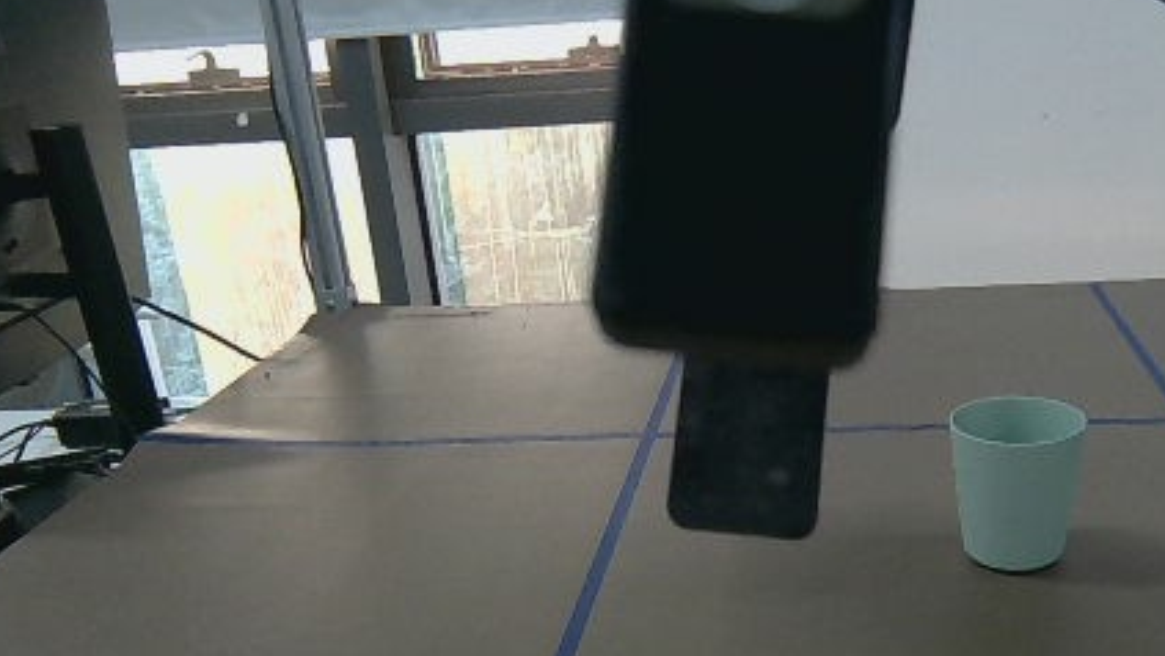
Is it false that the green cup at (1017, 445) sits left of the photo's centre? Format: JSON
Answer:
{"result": "yes"}
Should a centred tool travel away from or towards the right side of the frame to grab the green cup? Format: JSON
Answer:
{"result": "towards"}
